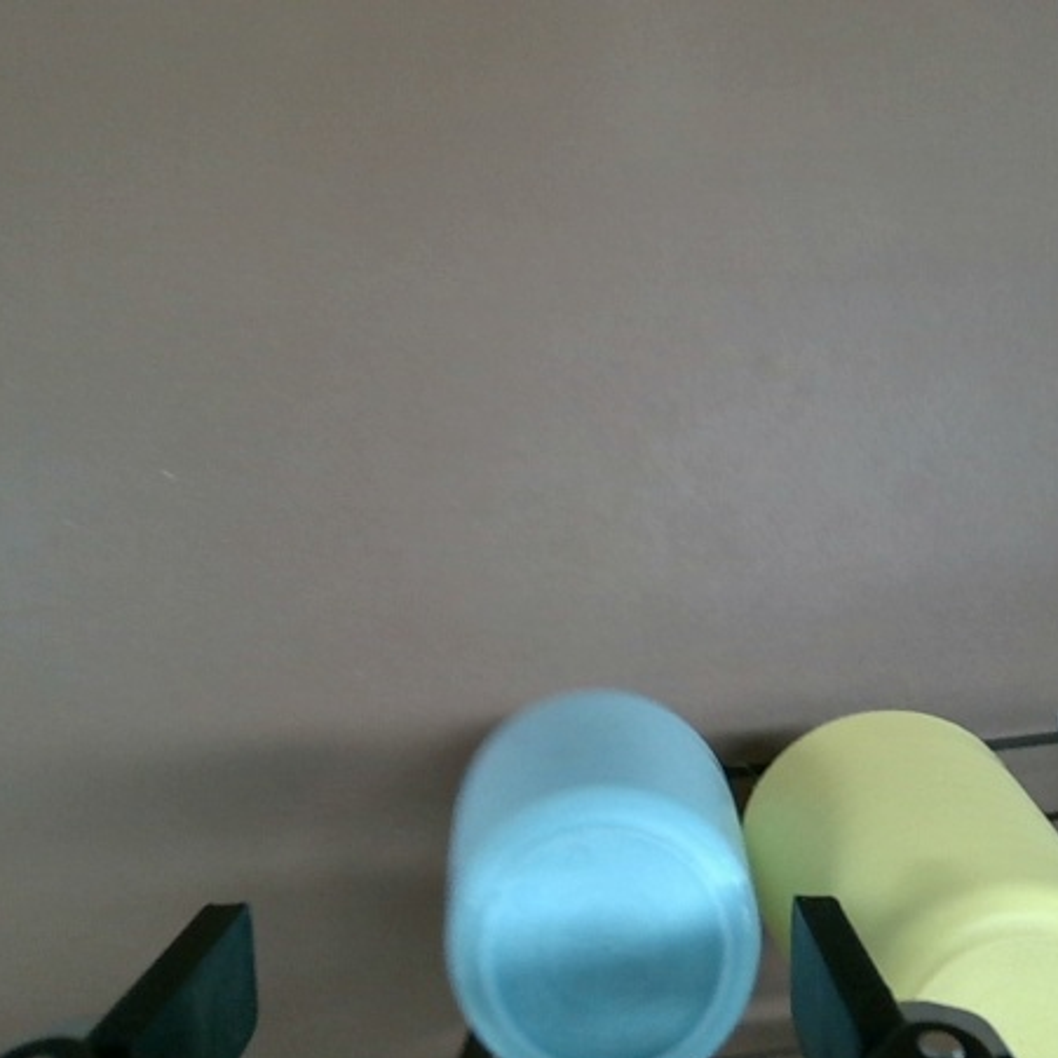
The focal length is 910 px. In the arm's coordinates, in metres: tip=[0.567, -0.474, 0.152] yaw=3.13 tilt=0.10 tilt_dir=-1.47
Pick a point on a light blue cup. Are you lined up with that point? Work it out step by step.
Light blue cup: at (601, 897)
Where the gripper would land: (530, 900)
Gap right in the image ~ 0.013 m
Gap up in the image ~ 0.001 m
Image right, in the arm's axes = (cos(yaw), sin(yaw)) = (cos(3.13), sin(3.13)) = (-1.000, 0.012)
Image up, in the arm's axes = (-sin(yaw), cos(yaw)) = (-0.012, -1.000)
Move = gap right * image right + gap up * image up = 0.013 * (-1.000, 0.012) + 0.001 * (-0.012, -1.000) = (-0.013, -0.001) m
New position = tip + move = (0.567, -0.474) + (-0.013, -0.001) = (0.554, -0.475) m
Distance to move = sqrt((-0.013)**2 + (-0.001)**2) = 0.013 m
Lined up (within 0.02 m)? 0.013 < 0.02, so yes
